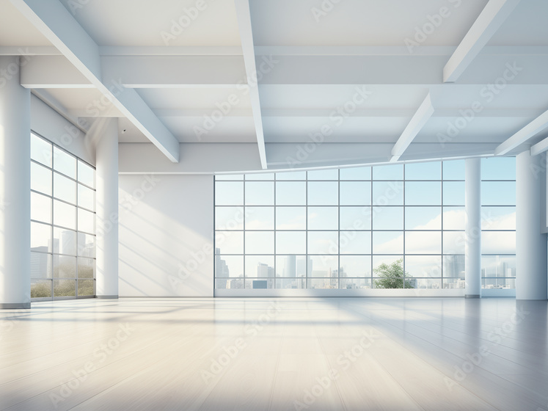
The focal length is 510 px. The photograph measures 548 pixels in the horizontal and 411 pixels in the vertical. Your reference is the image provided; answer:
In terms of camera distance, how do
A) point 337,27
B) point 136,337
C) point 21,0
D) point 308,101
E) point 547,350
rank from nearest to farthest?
point 547,350 < point 136,337 < point 21,0 < point 337,27 < point 308,101

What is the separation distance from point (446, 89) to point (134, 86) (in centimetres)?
839

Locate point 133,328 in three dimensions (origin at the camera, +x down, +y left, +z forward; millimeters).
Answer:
(2015, 2309, 8417)

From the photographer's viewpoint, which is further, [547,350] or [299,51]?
[299,51]

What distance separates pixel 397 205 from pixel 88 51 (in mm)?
22208

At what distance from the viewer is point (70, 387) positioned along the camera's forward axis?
3.56 meters

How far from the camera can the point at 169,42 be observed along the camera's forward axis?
13.0 metres

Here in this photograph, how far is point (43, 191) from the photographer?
20.1 metres

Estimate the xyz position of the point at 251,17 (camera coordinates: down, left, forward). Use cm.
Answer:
(-416, 49, 1134)

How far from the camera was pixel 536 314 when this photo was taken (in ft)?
40.8

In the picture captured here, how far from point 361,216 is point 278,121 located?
14.0 metres

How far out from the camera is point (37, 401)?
10.4 feet

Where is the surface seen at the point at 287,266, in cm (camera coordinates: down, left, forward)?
(365, -84, 3051)

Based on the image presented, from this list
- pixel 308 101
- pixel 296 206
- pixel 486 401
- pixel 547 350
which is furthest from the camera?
pixel 296 206

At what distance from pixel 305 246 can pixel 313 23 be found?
19.9 metres

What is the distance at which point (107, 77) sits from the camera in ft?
44.5

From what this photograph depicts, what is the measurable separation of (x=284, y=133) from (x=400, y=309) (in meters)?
9.60

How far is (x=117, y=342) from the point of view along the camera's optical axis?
6375mm

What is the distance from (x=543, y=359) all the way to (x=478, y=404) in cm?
224

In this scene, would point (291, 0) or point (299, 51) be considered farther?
point (299, 51)

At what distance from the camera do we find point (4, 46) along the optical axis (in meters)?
13.6

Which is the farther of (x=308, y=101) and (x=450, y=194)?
(x=450, y=194)

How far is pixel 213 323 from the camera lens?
949 centimetres
